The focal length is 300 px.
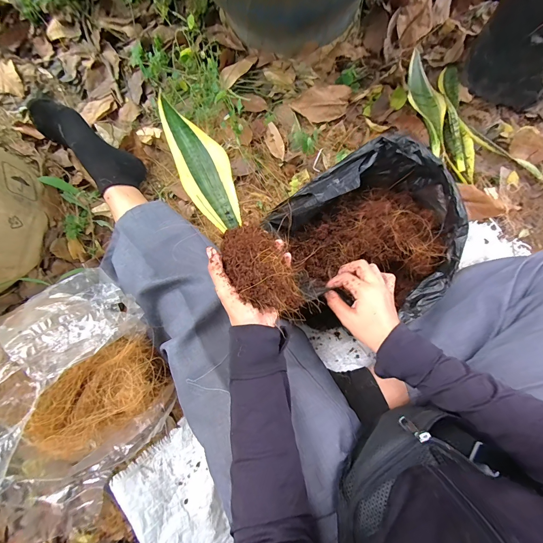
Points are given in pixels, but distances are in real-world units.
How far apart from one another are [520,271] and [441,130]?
32.0 centimetres

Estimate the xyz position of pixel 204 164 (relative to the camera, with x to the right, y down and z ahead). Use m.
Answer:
(-0.094, -0.148, 0.421)

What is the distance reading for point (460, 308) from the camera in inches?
18.52

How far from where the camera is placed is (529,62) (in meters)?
0.534

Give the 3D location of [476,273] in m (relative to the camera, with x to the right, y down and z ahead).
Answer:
(0.344, 0.004, 0.509)

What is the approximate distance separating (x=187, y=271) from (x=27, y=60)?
749 mm

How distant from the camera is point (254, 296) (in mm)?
351

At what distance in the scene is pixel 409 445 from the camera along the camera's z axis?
0.341 m

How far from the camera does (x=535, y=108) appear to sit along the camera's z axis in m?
0.637

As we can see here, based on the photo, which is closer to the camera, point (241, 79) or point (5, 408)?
point (5, 408)

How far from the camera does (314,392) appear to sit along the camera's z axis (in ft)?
1.373

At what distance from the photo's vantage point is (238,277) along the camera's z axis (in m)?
0.350

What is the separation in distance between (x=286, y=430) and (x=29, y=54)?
1032 mm

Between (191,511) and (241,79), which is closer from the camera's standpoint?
(191,511)

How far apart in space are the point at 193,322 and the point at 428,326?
0.361 meters

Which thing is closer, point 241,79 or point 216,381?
point 216,381

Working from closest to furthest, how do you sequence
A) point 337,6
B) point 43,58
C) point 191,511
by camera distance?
point 191,511
point 337,6
point 43,58

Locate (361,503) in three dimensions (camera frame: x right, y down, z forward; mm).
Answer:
(96, 248, 325)

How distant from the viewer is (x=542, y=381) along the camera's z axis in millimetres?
384

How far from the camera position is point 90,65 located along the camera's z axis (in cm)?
69.6

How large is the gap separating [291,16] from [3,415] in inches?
28.30

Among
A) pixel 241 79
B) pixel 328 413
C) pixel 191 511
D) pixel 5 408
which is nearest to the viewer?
pixel 5 408

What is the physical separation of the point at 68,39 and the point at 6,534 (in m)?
1.016
